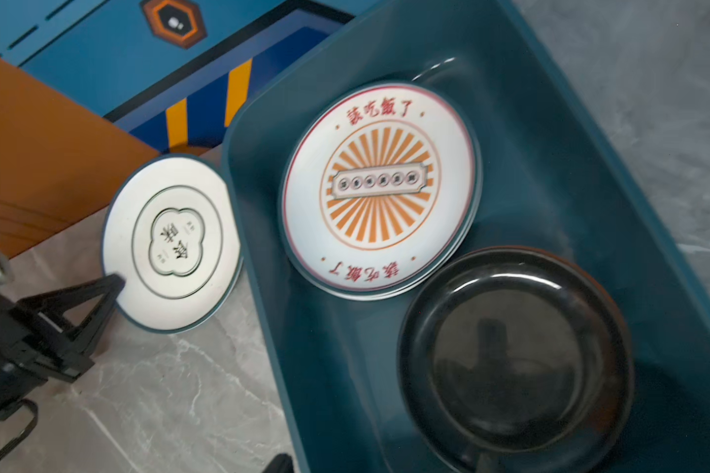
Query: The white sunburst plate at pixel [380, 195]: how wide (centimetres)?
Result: 18.1 cm
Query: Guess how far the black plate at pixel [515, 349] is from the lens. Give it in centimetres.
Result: 23.5 cm
